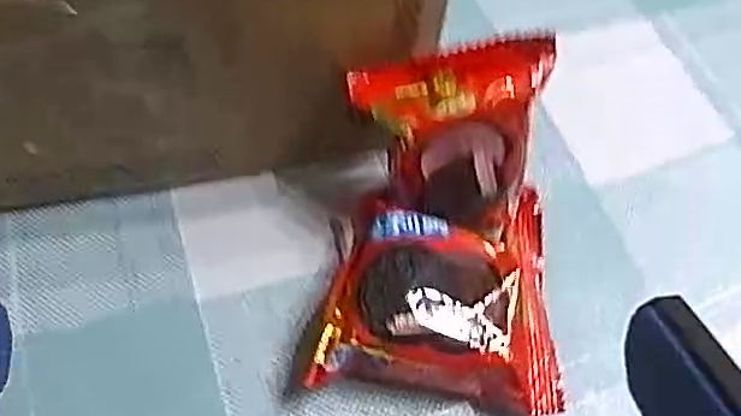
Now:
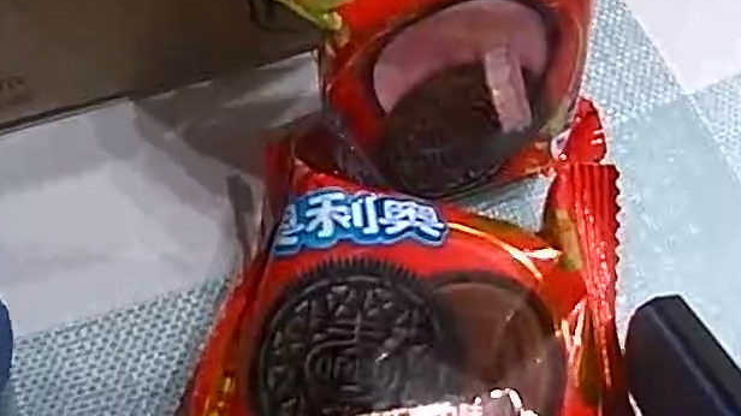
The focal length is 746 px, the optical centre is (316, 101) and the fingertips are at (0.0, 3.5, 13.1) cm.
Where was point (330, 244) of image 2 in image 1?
[396, 236]
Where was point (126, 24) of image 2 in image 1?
[286, 129]
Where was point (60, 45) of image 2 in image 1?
[249, 136]
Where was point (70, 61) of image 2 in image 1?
[247, 146]
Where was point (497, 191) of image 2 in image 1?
[478, 223]
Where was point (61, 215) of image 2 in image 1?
[231, 234]
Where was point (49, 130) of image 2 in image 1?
[220, 186]
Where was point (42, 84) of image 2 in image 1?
[224, 158]
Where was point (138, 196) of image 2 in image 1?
[278, 225]
